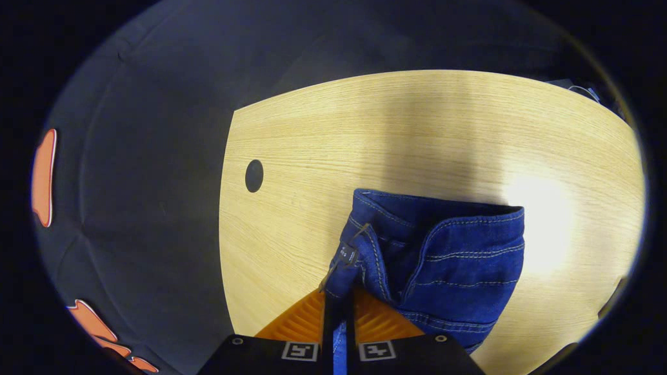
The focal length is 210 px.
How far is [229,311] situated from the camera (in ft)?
1.23

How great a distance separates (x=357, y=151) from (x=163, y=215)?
0.33 meters

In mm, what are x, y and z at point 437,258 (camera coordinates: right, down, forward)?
(72, 54, 120)

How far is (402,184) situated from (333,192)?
0.07 meters

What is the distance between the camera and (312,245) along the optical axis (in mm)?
219

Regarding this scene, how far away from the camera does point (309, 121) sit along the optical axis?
0.771 feet

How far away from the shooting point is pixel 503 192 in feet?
0.38

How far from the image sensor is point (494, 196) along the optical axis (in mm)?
120

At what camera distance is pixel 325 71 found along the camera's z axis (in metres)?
0.41

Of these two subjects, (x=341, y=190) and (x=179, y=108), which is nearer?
(x=341, y=190)

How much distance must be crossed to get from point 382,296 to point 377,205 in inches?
3.34

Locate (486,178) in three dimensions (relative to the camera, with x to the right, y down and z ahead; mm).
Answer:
(116, -10, 125)

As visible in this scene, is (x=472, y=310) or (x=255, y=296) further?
(x=255, y=296)

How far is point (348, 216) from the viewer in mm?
191

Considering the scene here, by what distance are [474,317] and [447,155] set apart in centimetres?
14.4

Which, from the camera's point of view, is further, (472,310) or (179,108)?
(179,108)

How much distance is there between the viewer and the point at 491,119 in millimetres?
121
